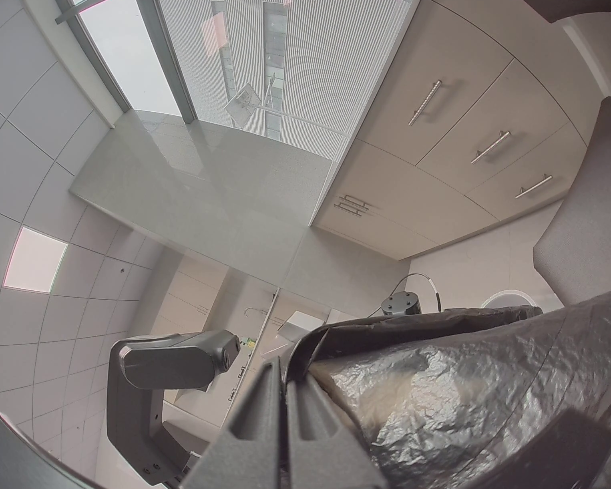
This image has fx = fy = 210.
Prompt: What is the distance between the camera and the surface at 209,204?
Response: 128.6 centimeters

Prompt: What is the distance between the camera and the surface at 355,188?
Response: 88.1 centimeters

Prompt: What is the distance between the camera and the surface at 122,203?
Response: 115.9 centimeters

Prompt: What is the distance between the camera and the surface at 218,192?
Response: 132.0 centimeters

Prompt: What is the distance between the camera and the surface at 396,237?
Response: 114.1 centimeters

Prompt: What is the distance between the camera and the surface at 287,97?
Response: 113.2 centimeters

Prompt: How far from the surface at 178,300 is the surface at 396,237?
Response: 277.9 centimeters

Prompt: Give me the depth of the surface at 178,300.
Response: 250.5 centimeters

